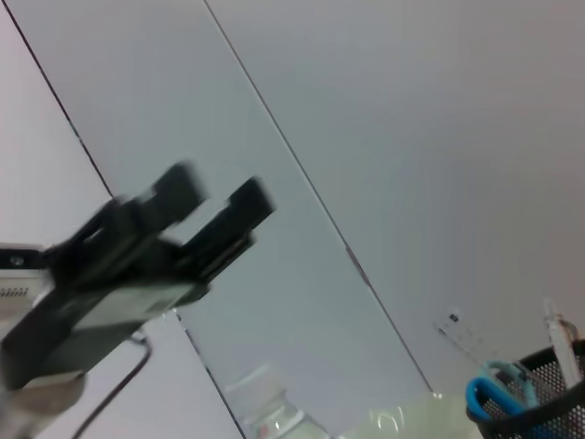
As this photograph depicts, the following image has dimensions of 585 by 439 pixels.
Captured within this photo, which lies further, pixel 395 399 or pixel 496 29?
pixel 395 399

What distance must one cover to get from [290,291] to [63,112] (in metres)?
0.493

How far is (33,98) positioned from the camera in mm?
939

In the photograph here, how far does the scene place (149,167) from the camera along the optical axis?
2.820 ft

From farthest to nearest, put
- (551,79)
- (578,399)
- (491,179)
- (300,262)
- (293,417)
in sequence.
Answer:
1. (300,262)
2. (491,179)
3. (551,79)
4. (293,417)
5. (578,399)

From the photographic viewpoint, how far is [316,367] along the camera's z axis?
760 millimetres

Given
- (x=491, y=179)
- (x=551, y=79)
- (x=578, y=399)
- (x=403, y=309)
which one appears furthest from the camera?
(x=403, y=309)

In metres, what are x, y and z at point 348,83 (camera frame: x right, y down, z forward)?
(0.053, -0.130, 0.577)

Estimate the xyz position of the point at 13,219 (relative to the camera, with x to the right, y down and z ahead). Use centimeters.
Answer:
(-39.0, 0.1, 85.8)

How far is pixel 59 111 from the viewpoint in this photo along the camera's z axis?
3.139 feet

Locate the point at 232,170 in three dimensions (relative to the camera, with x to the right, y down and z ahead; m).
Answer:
(-0.073, -0.060, 0.738)

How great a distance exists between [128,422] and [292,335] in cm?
27.6

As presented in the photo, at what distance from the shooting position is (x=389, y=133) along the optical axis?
1.856 ft

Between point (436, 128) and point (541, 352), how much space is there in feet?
0.768

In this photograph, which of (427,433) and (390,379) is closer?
(427,433)

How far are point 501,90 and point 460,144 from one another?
58mm

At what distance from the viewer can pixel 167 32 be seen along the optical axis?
28.92 inches

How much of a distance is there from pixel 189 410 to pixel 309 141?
0.487 metres

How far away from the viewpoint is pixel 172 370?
35.92 inches

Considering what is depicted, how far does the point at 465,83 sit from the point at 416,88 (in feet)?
0.153

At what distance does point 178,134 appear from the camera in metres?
0.787

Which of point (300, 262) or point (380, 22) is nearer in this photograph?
point (380, 22)

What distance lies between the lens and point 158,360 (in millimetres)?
906
